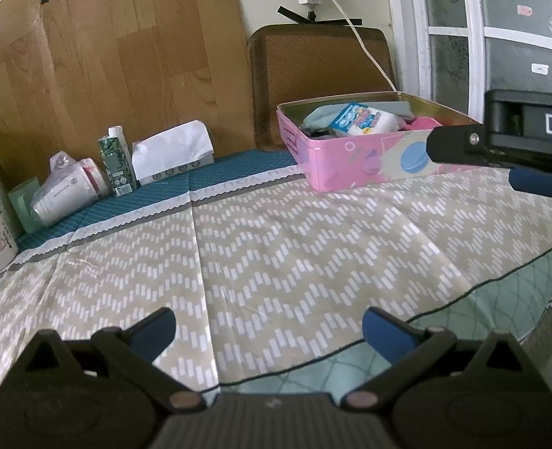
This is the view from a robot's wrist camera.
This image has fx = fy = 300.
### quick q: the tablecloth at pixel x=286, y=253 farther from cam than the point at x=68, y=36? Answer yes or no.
No.

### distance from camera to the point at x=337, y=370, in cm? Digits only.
17.8

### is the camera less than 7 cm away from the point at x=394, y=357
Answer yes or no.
No.

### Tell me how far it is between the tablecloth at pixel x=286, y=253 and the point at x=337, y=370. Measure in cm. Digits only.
12.9

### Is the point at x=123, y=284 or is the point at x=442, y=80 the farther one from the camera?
point at x=442, y=80

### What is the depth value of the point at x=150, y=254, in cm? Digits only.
31.5

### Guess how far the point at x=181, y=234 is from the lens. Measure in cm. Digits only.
34.2

